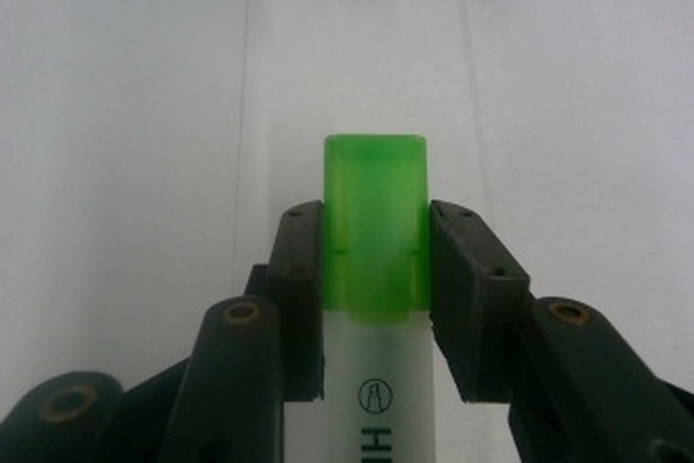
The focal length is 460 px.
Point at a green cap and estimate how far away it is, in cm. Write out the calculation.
Pixel: (375, 165)
Edge pixels: (376, 135), (376, 320)
Apparent span = 320 - 135 = 185 px
Actual span ≈ 3.8 cm
Distance from the camera = focal length × actual span / apparent span = 460 × 3.8 / 185 = 9.4 cm
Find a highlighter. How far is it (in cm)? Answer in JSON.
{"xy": [375, 293], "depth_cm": 8.6}
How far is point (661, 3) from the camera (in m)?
0.207
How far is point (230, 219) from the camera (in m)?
0.161
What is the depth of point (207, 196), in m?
0.163
